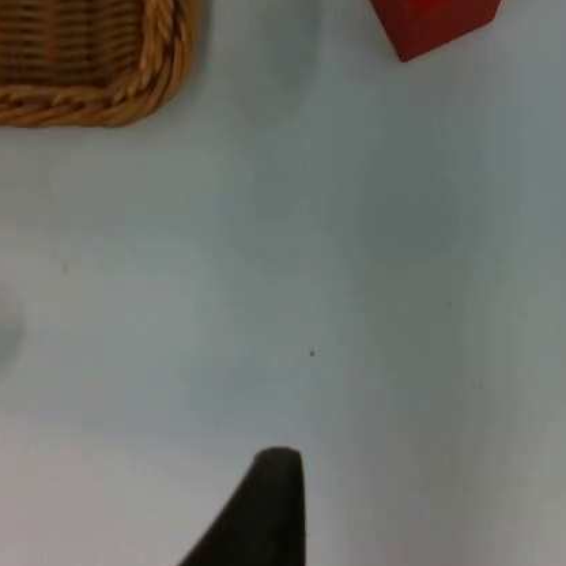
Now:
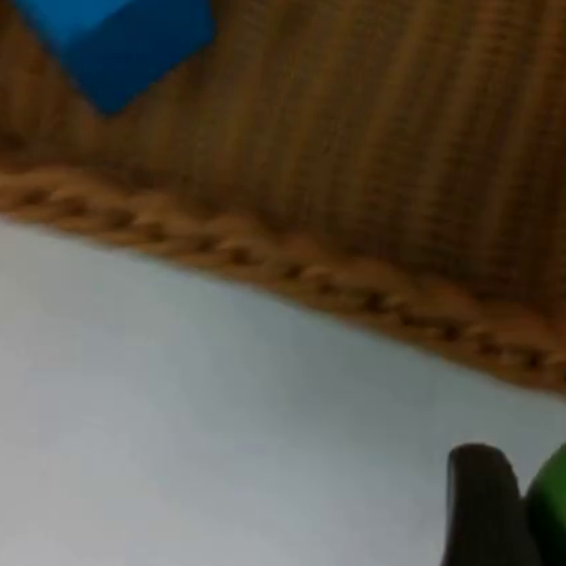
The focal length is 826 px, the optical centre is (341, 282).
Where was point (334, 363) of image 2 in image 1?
out of view
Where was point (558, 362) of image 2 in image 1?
[63, 99]
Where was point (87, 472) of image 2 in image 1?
out of view
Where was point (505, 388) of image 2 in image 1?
[103, 157]
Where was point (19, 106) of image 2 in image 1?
out of view
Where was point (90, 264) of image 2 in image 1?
out of view
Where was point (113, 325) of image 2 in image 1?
out of view
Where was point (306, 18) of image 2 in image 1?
out of view
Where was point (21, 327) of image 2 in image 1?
out of view
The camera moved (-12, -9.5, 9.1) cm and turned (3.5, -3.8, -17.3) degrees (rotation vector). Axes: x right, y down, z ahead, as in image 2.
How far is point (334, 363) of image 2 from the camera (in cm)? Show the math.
In image 1: out of view, so can't triangulate
Estimated depth ≈ 28.6 cm
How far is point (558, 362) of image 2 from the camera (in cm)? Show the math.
In image 1: (63, 99)
Lens distortion: small
With the camera's turn undone = (63, 99) rotated by (-3.5, 3.8, 17.3) degrees = (182, 90)
Disparity in x = 182 - 558 = -376 px
Pixels from centre = 182 - 341 = -159 px
Depth = (focal length × move right - pixels from centre × move ahead) / disparity = (826 × (-12) - (-159) × 9.1) / (-376) = (-9912 - (-1446.9)) / (-376) = -8465.1 / (-376) = 22.5 cm
